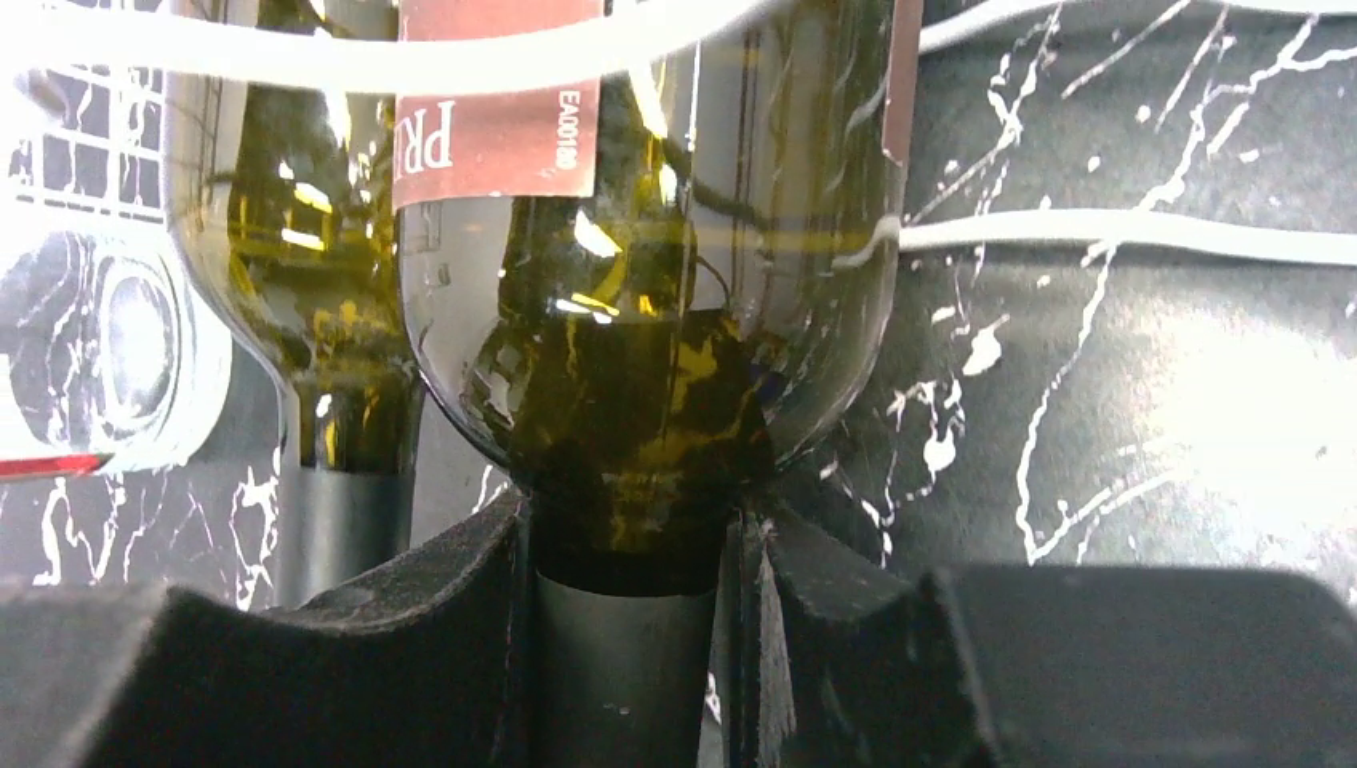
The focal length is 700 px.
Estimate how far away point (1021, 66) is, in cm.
13.5
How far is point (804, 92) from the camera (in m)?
0.080
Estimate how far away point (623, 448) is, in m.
0.093
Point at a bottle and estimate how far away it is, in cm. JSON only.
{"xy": [652, 208], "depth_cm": 7.7}
